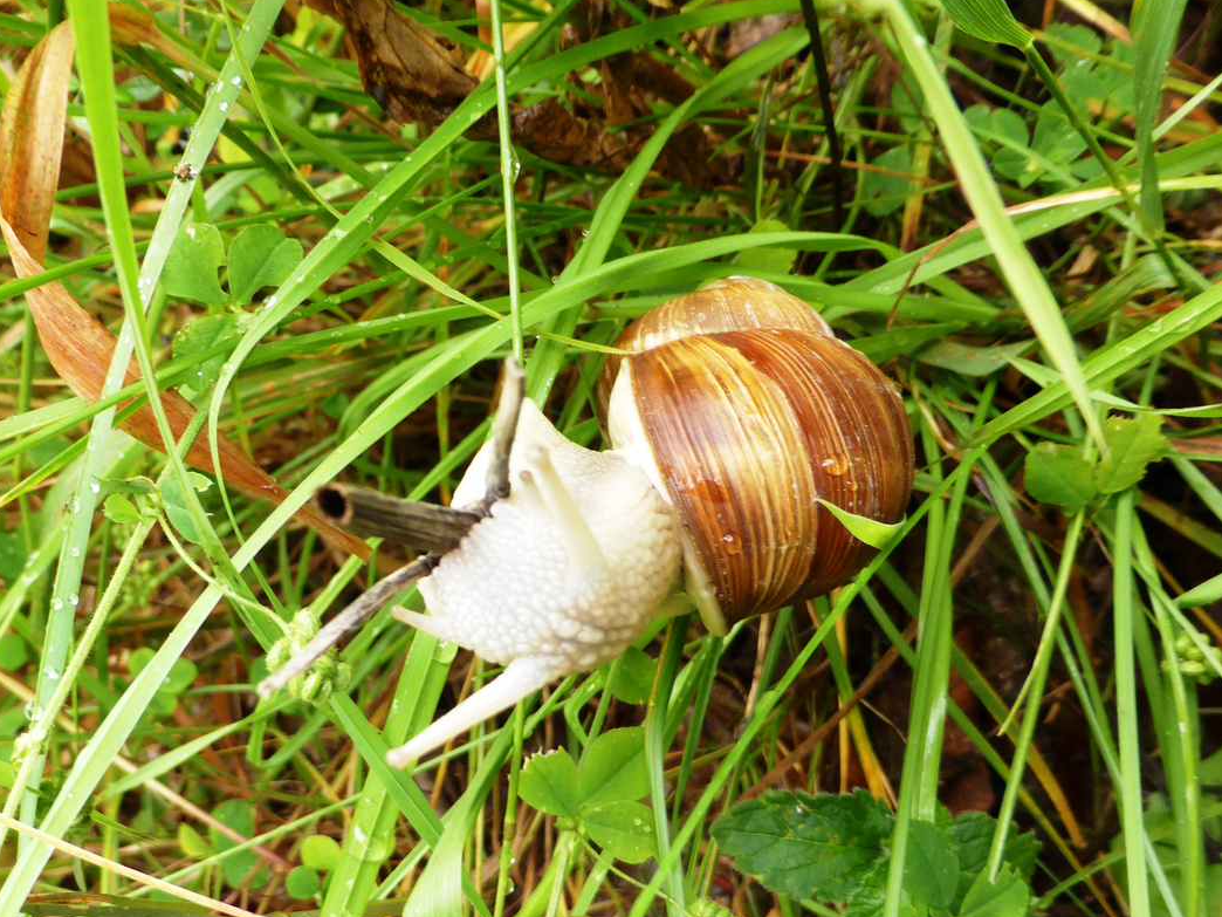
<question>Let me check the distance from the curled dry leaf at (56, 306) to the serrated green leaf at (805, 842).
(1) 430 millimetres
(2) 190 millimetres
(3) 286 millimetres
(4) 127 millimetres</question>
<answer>(4) 127 millimetres</answer>
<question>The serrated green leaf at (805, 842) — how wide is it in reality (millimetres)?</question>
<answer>14 millimetres</answer>
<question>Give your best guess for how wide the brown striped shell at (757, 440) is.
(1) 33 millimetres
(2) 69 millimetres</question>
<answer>(1) 33 millimetres</answer>
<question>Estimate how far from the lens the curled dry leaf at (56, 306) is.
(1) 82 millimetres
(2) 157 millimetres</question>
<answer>(2) 157 millimetres</answer>
